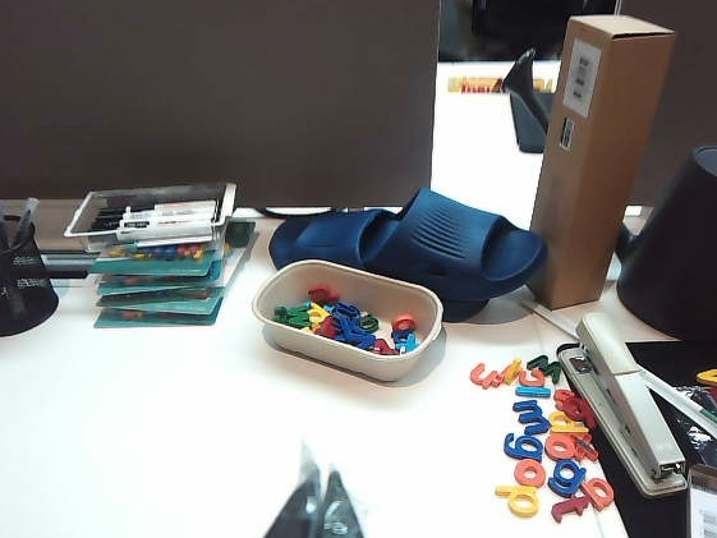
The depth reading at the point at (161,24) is 64.5 cm.
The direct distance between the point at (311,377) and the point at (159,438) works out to 14.5 cm.
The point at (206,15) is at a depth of 63.8 cm.
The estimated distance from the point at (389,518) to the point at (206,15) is 53.8 cm.
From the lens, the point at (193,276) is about 65.9 cm away.
